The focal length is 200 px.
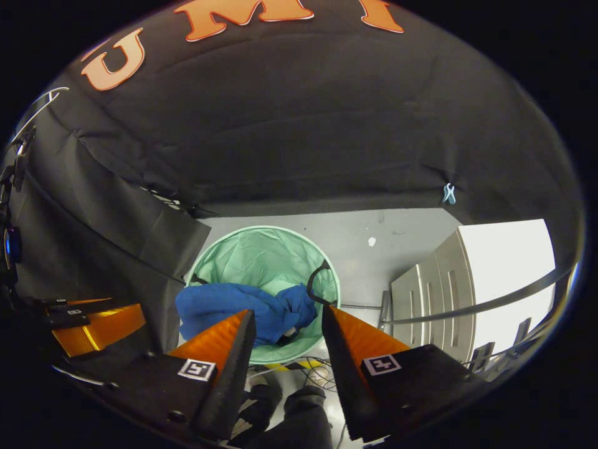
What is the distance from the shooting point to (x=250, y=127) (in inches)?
25.07

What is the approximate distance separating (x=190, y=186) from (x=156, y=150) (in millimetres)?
279

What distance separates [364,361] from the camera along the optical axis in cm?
6.9

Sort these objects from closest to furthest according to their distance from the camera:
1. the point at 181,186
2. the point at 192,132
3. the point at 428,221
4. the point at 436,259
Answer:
the point at 436,259
the point at 192,132
the point at 181,186
the point at 428,221

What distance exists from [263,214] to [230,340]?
104.9cm

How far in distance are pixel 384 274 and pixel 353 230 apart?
320 mm

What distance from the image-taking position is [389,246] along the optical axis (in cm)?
99.4

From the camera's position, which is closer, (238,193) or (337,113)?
(337,113)

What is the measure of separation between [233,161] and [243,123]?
0.663ft

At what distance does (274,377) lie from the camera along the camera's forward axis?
636mm

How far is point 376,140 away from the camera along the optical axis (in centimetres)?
72.9

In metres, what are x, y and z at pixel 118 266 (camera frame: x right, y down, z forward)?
(-1.068, 0.279, 0.795)

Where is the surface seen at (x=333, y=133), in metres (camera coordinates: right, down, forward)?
(0.141, -0.399, 0.698)

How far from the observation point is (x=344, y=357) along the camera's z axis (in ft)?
0.274

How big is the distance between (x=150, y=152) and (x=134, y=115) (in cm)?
22.1

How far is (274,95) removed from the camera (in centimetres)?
52.8

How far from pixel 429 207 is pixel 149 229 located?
1.675 metres

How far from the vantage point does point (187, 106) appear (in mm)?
481

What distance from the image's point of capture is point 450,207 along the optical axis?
100.2cm

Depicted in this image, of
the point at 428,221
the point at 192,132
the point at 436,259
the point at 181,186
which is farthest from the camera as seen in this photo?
the point at 428,221

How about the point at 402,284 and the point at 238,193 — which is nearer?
the point at 402,284

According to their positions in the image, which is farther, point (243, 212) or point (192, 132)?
point (243, 212)

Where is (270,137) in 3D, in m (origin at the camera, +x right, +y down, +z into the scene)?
(-0.104, -0.377, 0.691)
